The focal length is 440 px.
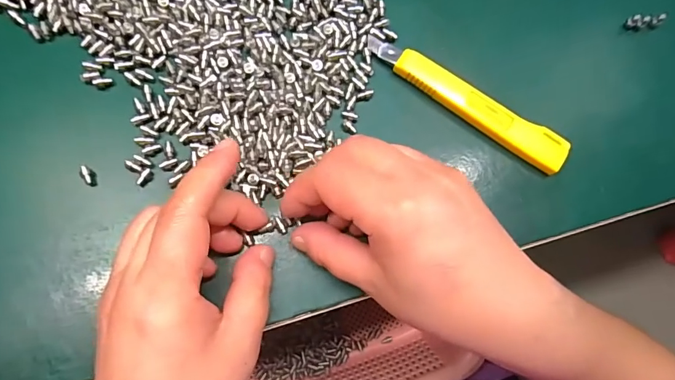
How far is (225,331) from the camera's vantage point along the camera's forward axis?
0.19 meters

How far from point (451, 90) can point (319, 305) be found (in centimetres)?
14.4

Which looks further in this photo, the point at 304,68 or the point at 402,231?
the point at 304,68

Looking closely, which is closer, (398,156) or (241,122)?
(398,156)

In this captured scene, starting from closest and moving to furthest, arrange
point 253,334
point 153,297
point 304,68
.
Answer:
point 153,297, point 253,334, point 304,68

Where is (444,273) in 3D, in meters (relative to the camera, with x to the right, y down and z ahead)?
(0.045, 0.036, 0.185)

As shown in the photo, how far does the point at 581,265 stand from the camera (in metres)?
1.20

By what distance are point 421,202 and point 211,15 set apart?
17.0cm

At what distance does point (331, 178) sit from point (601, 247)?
121.0 centimetres

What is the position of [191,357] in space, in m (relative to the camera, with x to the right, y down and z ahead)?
(-0.060, 0.068, 0.177)

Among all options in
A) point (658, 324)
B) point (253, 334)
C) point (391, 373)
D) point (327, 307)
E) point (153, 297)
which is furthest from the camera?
point (658, 324)

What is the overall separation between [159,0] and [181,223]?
15.1 cm

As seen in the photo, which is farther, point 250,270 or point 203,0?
point 203,0

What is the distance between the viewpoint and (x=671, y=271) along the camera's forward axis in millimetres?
1050

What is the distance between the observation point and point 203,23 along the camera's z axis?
26.1 centimetres

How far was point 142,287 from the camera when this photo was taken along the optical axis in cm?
17.5

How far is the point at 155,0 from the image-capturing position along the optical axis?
0.864 ft

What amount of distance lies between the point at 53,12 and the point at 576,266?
1.29m

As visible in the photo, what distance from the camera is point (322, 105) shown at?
0.26 metres

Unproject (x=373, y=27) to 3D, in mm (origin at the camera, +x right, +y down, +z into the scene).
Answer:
(22, -98, 276)

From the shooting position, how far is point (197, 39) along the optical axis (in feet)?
0.84

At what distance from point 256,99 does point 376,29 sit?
87 millimetres

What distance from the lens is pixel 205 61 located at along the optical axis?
0.26m
